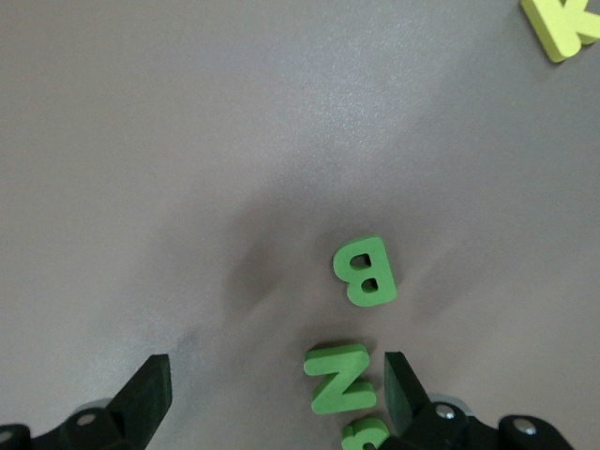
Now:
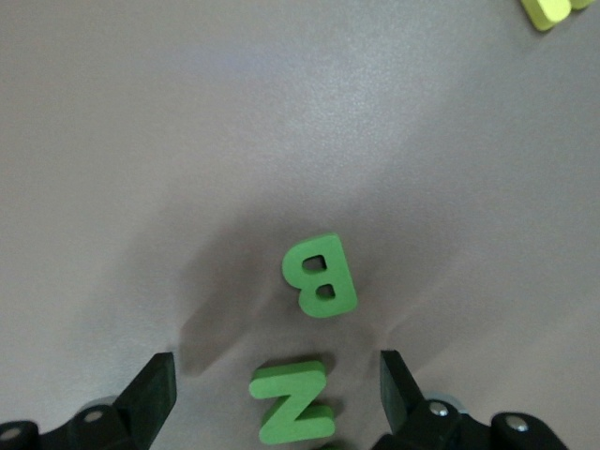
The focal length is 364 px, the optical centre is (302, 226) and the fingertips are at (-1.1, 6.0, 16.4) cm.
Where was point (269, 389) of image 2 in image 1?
[320, 367]
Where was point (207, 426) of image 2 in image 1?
[265, 400]
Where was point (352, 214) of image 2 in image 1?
[390, 216]
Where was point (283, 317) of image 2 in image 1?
[332, 305]
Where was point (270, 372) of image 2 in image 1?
[321, 353]
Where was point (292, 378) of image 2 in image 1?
[340, 358]
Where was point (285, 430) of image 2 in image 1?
[334, 402]
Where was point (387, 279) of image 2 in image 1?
[422, 274]
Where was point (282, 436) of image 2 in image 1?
[331, 407]
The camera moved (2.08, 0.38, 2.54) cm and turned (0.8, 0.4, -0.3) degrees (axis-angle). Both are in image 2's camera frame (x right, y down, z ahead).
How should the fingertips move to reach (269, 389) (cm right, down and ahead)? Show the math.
In image 1: (320, 367)
Lens distortion: small
With the camera's turn undone = (320, 367) rotated by (-0.8, -0.4, 0.3) degrees = (317, 373)
Shift in x = 317 − 269 = 48 px
Pixels from centre = 317 − 302 = 15 px
Depth = (focal length × move right − pixels from centre × move ahead) / shift = (364 × 2.08 − 15 × 2.54) / 48 = (757.12 − 38.1) / 48 = 719.02 / 48 = 15.0 cm
Right of the camera = (x − centre x) × depth / focal length = (269 − 302) × 15.0 / 364 = -1.4 cm
Down from the camera = (y − centre y) × depth / focal length = (389 − 226) × 15.0 / 364 = 6.7 cm
From the fingertips = (right, down, depth) − fingertips = (-1.4, 6.7, 15.0) − (-1.1, 6.0, 16.4) = (-0.3, 0.7, -1.4) cm
Would the fingertips close on that exact spot? yes
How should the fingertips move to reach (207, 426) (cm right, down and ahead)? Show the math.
In image 1: (265, 400)
Lens distortion: small
With the camera's turn undone = (265, 400) rotated by (-0.8, -0.4, 0.3) degrees = (261, 406)
Shift in x = 261 − 207 = 54 px
Pixels from centre = 261 − 302 = -41 px
Depth = (focal length × move right − pixels from centre × move ahead) / shift = (364 × 2.08 − (-41) × 2.54) / 54 = (757.12 − (-104.14)) / 54 = 861.26 / 54 = 15.9 cm
Right of the camera = (x − centre x) × depth / focal length = (207 − 302) × 15.9 / 364 = -4.1 cm
Down from the camera = (y − centre y) × depth / focal length = (426 − 226) × 15.9 / 364 = 8.7 cm
From the fingertips = (right, down, depth) − fingertips = (-4.1, 8.7, 15.9) − (-1.1, 6.0, 16.4) = (-3.0, 2.7, -0.5) cm
Would the fingertips close on that exact spot? no
